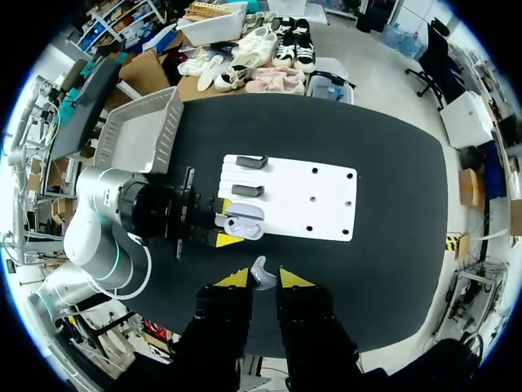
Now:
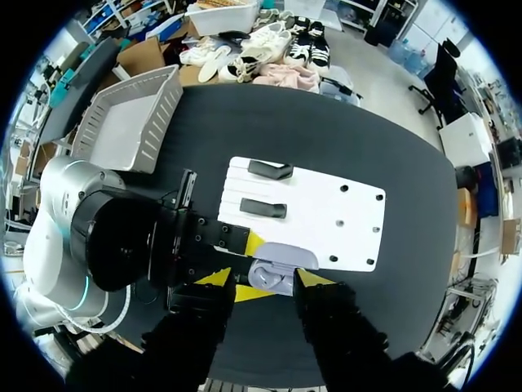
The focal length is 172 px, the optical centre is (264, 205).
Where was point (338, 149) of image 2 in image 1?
[309, 139]
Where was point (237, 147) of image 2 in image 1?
[230, 146]
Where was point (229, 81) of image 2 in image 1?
[224, 88]
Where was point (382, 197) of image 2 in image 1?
[352, 175]
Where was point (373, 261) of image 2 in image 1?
[349, 232]
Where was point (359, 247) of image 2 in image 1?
[332, 219]
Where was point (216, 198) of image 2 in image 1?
[215, 186]
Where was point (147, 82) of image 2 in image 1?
[153, 100]
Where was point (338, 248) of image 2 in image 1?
[313, 220]
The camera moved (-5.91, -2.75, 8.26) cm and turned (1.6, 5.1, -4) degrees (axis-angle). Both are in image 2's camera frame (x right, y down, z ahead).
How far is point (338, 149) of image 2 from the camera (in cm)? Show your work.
Same point in image 1: (309, 139)
Lens distortion: too large to triangulate
Depth ≈ 29.4 cm
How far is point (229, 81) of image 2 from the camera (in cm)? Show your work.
Same point in image 1: (224, 88)
Lens distortion: too large to triangulate
Depth ≈ 54.7 cm
